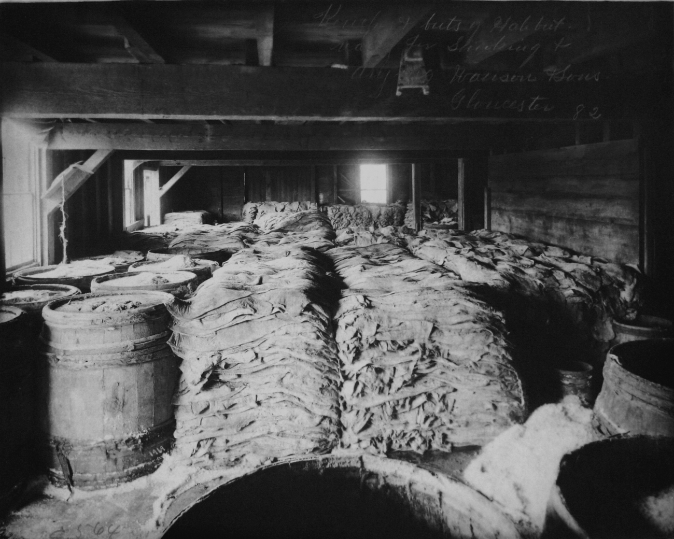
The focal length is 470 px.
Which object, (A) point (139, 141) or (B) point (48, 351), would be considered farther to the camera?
(A) point (139, 141)

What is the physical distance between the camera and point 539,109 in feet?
12.8

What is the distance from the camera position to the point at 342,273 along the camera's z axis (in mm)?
4418

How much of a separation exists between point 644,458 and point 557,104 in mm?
3114

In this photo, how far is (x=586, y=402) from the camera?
3.72m

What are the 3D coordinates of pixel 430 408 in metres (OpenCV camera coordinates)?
(0.65, 0.97, 3.31)

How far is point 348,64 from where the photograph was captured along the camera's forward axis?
387cm

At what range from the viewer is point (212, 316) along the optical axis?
10.6 ft

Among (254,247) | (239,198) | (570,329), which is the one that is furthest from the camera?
(239,198)

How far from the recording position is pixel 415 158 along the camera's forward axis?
9.25 m

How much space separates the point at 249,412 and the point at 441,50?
317 cm

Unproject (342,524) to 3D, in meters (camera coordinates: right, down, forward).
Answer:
(0.02, 0.94, 1.75)

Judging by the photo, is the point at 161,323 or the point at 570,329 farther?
the point at 570,329

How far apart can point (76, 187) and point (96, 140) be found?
71 cm

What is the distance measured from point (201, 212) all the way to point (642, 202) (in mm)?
14031

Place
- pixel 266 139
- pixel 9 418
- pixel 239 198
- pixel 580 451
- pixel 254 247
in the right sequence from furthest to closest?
pixel 239 198, pixel 266 139, pixel 254 247, pixel 9 418, pixel 580 451

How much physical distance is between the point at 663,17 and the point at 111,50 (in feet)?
14.1

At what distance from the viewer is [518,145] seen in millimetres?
7422

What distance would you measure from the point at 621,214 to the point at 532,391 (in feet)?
8.14

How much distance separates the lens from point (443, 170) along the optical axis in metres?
19.0

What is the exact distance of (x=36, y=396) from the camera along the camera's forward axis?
3.21 m

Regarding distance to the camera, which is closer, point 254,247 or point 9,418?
point 9,418

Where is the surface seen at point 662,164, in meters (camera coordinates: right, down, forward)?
(3.12, -1.00, 4.53)
